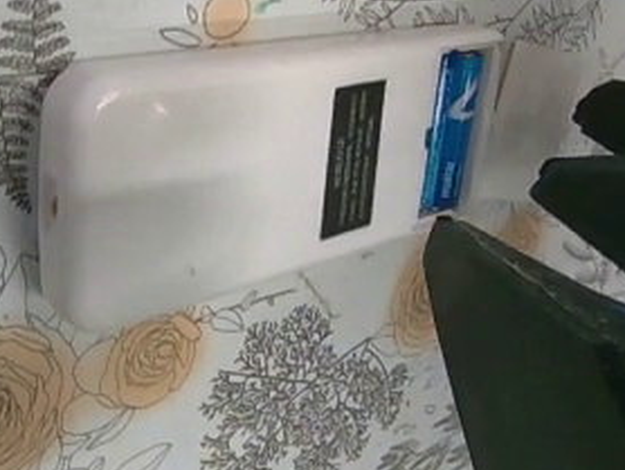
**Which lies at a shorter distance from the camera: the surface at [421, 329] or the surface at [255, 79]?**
The surface at [255, 79].

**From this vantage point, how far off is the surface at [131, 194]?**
About 164 mm.

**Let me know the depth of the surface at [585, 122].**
About 252 mm.

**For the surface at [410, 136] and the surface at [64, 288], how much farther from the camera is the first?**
About 54 mm.

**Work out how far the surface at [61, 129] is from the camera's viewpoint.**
About 155 mm.

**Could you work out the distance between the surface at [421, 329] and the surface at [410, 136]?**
About 87 mm.

